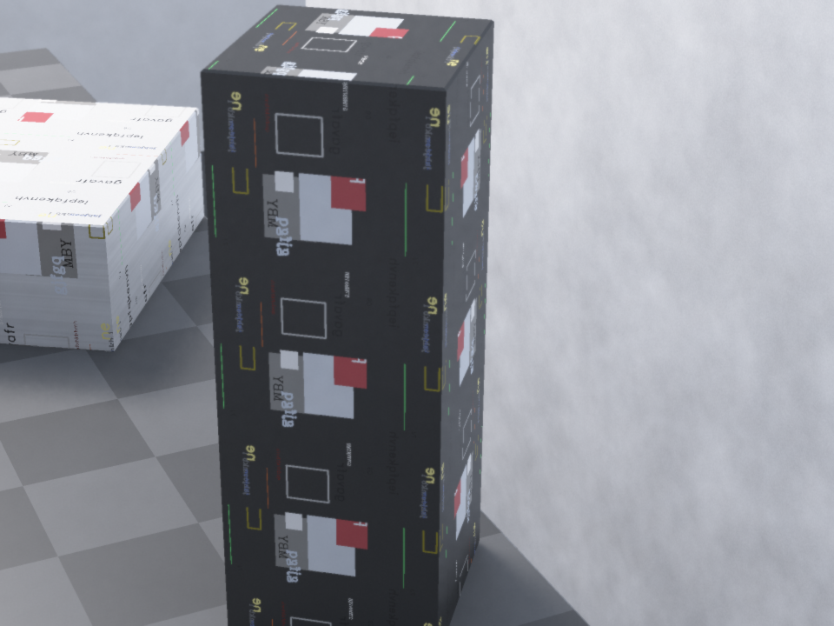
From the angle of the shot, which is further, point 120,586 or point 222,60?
point 120,586

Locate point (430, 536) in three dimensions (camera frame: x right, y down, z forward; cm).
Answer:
(0.4, 7.1, 53.3)

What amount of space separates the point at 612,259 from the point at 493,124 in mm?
144

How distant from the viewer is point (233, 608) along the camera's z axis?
1.849ft

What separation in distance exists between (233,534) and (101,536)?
9.0cm

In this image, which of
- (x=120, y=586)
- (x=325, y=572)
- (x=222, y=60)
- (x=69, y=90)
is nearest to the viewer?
(x=222, y=60)

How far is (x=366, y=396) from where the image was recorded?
0.52 meters

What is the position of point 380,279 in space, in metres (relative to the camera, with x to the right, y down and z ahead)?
(-0.011, -0.010, 0.499)

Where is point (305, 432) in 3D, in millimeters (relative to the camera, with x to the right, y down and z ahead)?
(-35, 38, 527)

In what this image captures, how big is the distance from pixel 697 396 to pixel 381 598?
35.4cm

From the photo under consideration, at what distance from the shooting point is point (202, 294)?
81.1 centimetres

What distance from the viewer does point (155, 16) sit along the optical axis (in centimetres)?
334.4

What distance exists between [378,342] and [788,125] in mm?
316

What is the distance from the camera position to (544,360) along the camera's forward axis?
39.83 inches

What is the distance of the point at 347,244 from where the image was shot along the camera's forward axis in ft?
1.63

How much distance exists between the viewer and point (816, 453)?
77.8cm

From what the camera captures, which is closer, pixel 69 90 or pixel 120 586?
pixel 120 586

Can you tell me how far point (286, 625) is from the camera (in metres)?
0.56

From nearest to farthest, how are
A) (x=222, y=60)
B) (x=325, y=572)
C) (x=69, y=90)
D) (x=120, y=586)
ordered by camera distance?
(x=222, y=60), (x=325, y=572), (x=120, y=586), (x=69, y=90)

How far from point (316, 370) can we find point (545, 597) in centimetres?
13.2

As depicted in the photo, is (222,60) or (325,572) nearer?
(222,60)

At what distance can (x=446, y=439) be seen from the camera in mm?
526

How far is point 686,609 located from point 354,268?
18.77 inches
